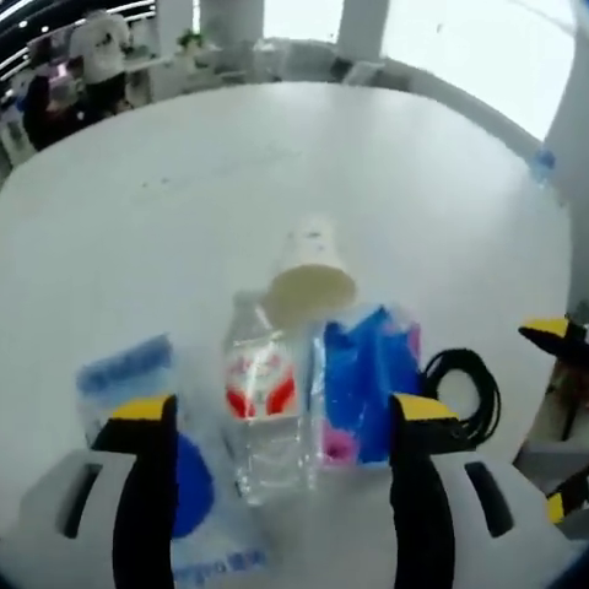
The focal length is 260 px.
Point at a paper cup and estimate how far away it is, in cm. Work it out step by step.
Position in the image: (312, 285)
Edges: (271, 283), (340, 258)
Size in the image = √((340 - 271)² + (283 - 258)²) = 73 px
Actual size ≈ 5.8 cm
Depth = focal length × actual size / size in the image = 260 × 5.8 / 73 = 20.7 cm
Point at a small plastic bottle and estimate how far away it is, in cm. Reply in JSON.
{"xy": [265, 362], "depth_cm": 16.3}
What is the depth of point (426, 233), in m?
0.33
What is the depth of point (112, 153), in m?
0.42
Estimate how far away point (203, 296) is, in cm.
24.8
